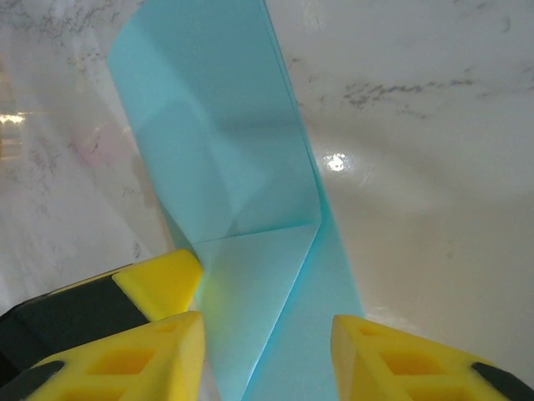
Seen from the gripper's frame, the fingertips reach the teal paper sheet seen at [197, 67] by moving 2.8 cm to the left, 6.7 cm up and 6.8 cm forward.
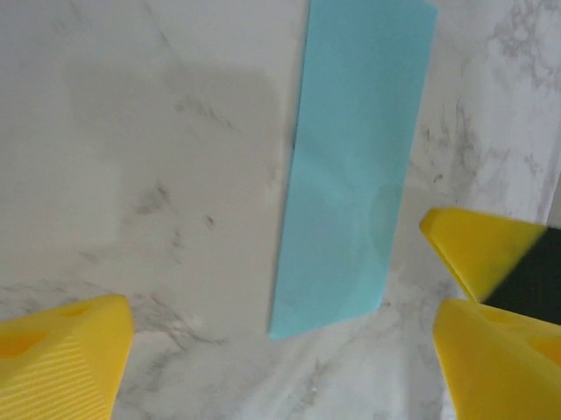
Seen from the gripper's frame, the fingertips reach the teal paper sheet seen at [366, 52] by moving 4.4 cm to the right, 5.5 cm up and 13.6 cm forward.
